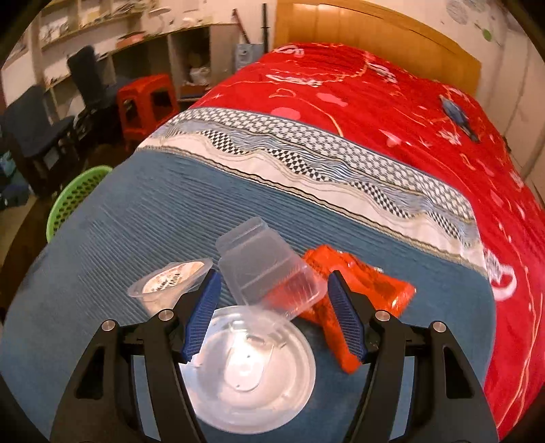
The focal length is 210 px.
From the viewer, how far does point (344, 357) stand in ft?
0.395

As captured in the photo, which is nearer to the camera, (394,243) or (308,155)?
(394,243)

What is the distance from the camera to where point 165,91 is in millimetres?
1113

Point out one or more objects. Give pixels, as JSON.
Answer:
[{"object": "clear plastic box", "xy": [268, 272]}, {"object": "orange wrapper", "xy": [358, 290]}, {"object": "small sealed cup", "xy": [170, 283]}, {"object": "round clear lid", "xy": [252, 371]}]

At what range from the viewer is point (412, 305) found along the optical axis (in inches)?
6.29

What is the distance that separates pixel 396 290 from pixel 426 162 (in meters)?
0.325

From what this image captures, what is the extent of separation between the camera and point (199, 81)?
128.4cm

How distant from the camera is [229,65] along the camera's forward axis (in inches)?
51.21

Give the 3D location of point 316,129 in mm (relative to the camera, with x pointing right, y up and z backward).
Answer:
(74, 158, -337)

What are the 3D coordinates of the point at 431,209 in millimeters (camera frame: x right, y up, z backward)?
(231, 16, -245)

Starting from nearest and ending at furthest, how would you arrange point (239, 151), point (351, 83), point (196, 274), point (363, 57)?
point (196, 274), point (239, 151), point (351, 83), point (363, 57)

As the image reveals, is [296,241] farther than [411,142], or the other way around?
[411,142]

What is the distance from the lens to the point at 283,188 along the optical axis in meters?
0.244

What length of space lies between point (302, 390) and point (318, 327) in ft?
0.175

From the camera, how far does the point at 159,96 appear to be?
1106 mm

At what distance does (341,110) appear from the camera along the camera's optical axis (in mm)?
424

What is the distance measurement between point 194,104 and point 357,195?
1.630 ft
